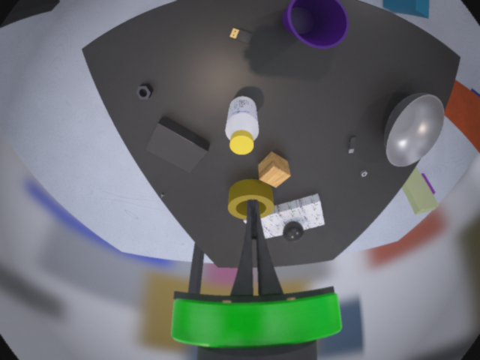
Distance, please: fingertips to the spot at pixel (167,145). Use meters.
That's about 0.243m.
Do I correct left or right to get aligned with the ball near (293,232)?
For the ball near (293,232), it's right.
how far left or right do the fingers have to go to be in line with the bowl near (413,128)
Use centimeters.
40.5cm right, roughly.
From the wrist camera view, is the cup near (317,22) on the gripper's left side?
No.
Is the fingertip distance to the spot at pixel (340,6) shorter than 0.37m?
Yes.
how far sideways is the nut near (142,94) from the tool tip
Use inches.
7.2in left, roughly.
